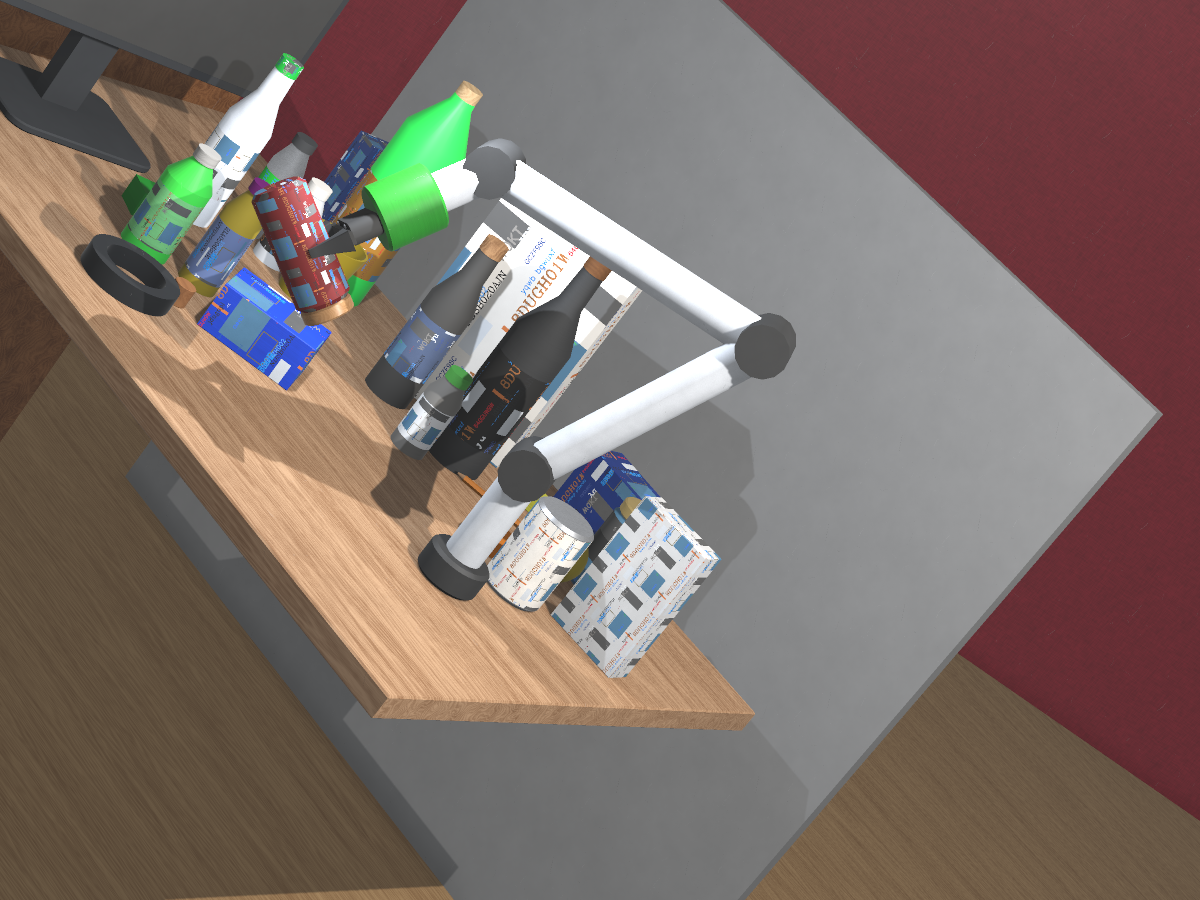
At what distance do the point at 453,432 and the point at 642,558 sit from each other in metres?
0.33

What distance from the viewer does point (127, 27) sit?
129.98 inches

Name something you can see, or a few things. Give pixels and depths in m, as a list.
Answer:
- bottle (223,243): 3.132 m

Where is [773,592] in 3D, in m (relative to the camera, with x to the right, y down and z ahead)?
(0.224, 0.184, 3.570)

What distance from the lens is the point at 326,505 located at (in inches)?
114.11

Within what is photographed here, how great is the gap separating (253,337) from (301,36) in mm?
548

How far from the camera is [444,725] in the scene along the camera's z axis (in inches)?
151.09

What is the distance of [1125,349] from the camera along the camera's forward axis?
592.2 centimetres

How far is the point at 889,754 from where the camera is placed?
537.2 centimetres

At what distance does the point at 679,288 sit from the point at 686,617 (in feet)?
2.95

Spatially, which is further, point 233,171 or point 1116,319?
point 1116,319

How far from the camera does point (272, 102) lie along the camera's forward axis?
328.5 cm

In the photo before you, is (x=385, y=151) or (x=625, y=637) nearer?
(x=625, y=637)

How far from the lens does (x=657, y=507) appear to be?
2986mm

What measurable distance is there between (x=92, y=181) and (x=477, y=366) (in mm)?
501

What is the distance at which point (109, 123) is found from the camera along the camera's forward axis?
3397 mm

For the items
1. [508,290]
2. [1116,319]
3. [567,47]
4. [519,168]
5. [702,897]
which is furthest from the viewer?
[1116,319]

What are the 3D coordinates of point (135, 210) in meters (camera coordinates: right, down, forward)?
(-0.542, -0.279, 3.221)
